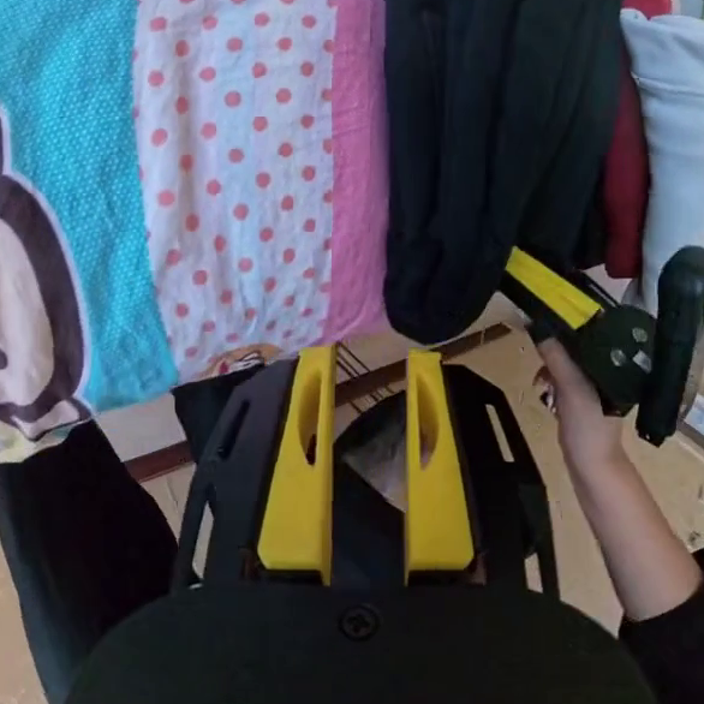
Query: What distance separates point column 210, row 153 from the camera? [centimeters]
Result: 10.4 cm or so.
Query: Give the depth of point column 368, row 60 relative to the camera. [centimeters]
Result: Around 11.3 cm.
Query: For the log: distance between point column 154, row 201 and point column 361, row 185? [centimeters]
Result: I'd say 8.8 cm.
